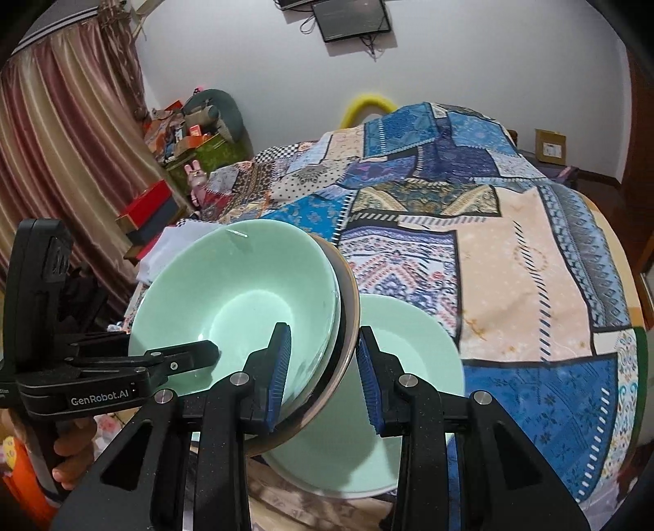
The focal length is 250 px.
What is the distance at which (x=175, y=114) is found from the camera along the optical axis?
135.7 centimetres

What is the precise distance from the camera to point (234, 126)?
1.411 metres

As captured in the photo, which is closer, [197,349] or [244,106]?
[197,349]

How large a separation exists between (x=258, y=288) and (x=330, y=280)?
0.081 m

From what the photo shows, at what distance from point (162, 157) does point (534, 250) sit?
1.928 meters

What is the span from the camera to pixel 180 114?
4.414ft

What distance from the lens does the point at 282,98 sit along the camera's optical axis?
1.338 m

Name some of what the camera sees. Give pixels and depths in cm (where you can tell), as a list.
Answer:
- yellow hoop [368,103]
- blue patchwork cloth [511,245]: 25.2 cm

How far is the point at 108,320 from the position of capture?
3.992ft

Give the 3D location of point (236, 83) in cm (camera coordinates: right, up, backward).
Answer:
(-56.2, 127.1, -128.6)

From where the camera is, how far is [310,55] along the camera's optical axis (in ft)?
3.542

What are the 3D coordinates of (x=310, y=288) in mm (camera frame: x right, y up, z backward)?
(-6, -10, -151)

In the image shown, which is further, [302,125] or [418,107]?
[302,125]

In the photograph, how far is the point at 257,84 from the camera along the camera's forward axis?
4.199 feet

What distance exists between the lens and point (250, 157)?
5.694 feet

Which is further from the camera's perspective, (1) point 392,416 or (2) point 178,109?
(2) point 178,109

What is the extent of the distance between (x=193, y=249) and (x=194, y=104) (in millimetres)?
1816

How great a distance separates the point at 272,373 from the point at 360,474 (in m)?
0.136
